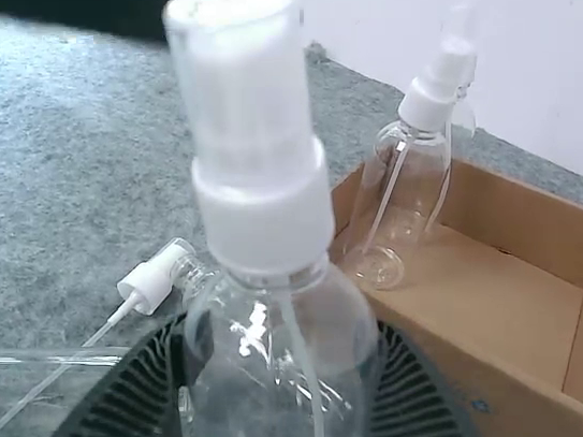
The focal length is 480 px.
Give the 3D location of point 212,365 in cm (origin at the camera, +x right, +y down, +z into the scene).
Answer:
(-1.7, 3.1, 10.2)

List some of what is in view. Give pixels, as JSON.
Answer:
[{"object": "clear bottle", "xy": [272, 321]}]

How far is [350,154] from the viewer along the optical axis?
402 mm

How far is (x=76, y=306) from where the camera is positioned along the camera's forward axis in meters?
0.25

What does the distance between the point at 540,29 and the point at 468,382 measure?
32.1 cm

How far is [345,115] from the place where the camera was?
45.1 centimetres

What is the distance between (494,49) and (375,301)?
317 mm

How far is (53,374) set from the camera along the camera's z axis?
218mm

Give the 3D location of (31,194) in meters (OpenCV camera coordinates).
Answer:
(-0.164, -0.015, 0.307)

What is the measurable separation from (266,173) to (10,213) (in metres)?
0.27

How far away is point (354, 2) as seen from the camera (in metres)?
0.50

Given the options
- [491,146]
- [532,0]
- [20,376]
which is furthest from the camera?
[491,146]

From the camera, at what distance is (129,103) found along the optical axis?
41.3 cm

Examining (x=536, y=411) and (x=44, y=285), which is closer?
(x=536, y=411)

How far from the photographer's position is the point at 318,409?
10.0 cm

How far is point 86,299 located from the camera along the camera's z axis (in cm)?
25.1

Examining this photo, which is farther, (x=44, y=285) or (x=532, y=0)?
(x=532, y=0)

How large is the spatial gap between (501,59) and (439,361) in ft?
1.05
